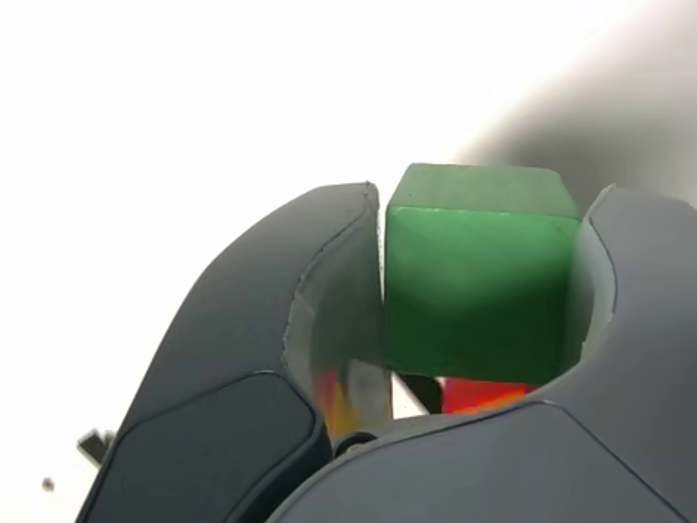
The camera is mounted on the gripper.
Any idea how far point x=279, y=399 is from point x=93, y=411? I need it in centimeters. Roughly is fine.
31

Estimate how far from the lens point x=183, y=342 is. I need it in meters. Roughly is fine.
0.08

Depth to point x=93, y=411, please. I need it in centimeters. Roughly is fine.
34

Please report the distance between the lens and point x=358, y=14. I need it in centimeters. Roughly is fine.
24

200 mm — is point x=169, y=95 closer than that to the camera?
No.

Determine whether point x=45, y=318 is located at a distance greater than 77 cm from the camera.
No.

